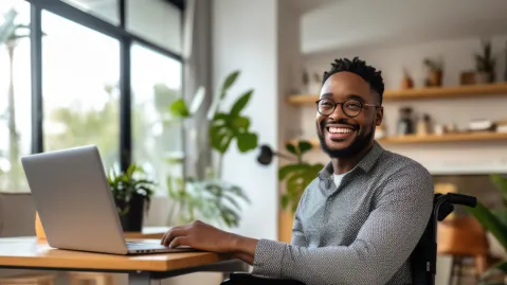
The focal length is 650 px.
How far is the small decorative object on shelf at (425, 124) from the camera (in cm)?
573.4
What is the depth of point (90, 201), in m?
1.40
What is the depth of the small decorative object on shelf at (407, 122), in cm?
579.7
